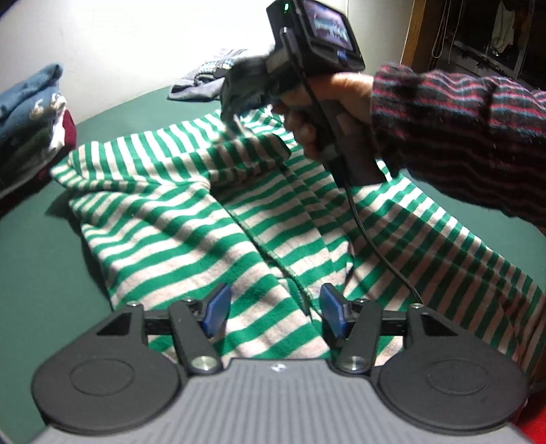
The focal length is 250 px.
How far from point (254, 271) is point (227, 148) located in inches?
5.95

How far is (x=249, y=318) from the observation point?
0.15 m

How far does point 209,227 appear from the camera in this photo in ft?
0.59

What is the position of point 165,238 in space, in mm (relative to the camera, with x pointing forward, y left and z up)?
(183, 91, -9)

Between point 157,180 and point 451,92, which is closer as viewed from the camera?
point 451,92

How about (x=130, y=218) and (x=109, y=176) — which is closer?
(x=130, y=218)

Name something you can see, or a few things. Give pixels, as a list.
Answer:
- cable (375, 249)
- red cloth (532, 427)
- green table (31, 246)

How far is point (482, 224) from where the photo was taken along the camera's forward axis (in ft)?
0.83

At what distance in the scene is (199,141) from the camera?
0.904 ft

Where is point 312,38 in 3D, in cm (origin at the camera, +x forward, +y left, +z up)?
(15.2, -2.4, 14.2)

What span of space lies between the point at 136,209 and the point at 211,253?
8.5 cm

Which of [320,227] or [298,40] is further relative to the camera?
[320,227]

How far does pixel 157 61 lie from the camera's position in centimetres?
44.0

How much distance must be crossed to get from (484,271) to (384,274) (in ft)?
0.41

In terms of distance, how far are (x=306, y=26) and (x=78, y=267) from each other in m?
0.29

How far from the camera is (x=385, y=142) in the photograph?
0.17 metres

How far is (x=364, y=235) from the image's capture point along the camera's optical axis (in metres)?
0.21

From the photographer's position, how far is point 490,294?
17.6cm
